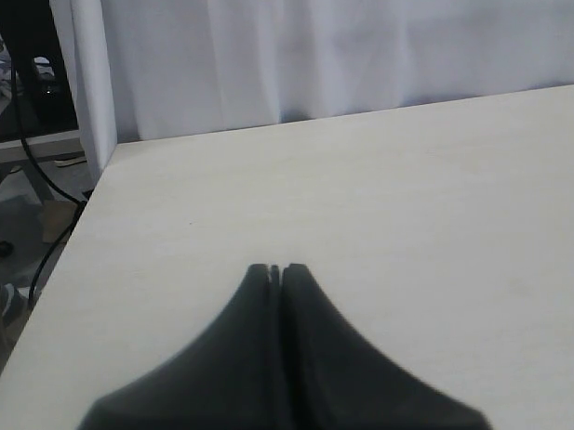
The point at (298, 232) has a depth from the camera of 0.458 meters.
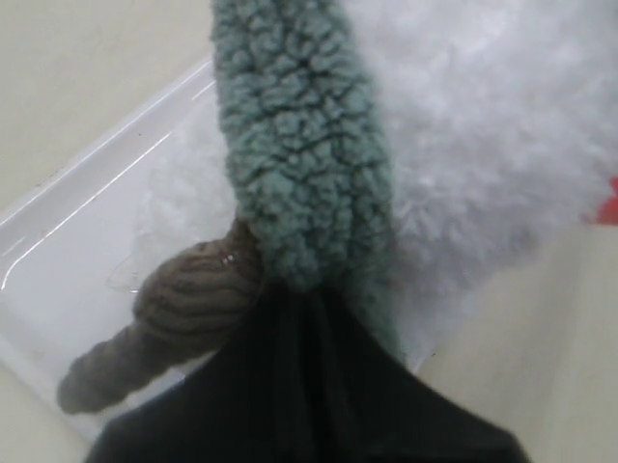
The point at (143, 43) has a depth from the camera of 0.292 meters.
